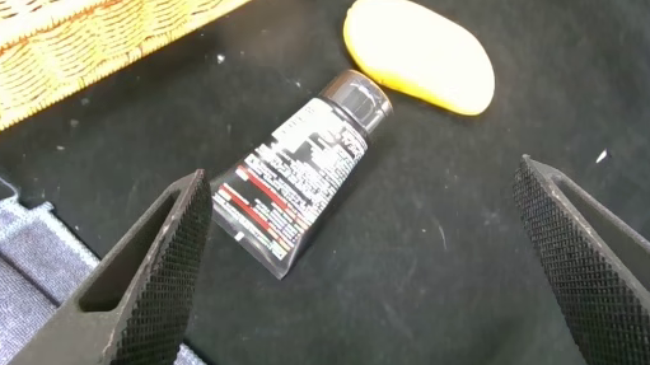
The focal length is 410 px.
* **excess range of the spot at pixel (525, 8) relative to the spot at pixel (403, 84):** 8.9 cm
* **the spot at pixel (266, 104) depth value:** 28.8 cm
* **the spot at pixel (204, 89) vs the spot at pixel (83, 355) farther:** the spot at pixel (204, 89)
